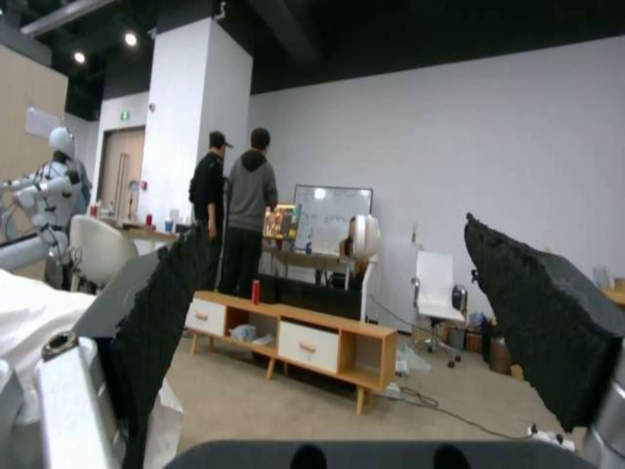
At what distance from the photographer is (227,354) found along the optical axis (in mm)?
2641

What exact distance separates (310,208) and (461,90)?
8.580ft

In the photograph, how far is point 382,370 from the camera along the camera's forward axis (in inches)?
72.67

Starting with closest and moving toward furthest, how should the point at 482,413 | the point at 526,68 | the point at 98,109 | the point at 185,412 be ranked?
the point at 185,412 → the point at 482,413 → the point at 526,68 → the point at 98,109

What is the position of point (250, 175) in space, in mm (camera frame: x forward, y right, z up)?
(3117, -621, 417)

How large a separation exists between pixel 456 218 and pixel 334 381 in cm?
289.9

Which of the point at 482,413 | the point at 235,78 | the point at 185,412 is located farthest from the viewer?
the point at 235,78

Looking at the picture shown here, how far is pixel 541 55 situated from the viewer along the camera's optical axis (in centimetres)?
404.1

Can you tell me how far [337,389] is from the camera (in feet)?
7.288

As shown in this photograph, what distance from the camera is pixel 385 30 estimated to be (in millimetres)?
4985

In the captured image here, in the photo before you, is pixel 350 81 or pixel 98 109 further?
pixel 98 109

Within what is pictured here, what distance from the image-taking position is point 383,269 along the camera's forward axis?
188.04 inches

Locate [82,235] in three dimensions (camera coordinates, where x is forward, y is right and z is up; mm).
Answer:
(2745, -2036, -28)

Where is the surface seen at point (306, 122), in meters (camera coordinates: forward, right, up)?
(5.512, -0.131, 1.429)

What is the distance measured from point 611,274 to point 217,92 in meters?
5.050

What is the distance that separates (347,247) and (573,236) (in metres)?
2.714

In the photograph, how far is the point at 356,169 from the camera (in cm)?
507.9

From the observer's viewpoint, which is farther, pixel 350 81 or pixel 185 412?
pixel 350 81

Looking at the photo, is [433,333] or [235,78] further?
[235,78]

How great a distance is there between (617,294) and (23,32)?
348.90 inches

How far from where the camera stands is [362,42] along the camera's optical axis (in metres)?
5.137

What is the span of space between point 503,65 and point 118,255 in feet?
16.042

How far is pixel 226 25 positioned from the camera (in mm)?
4801
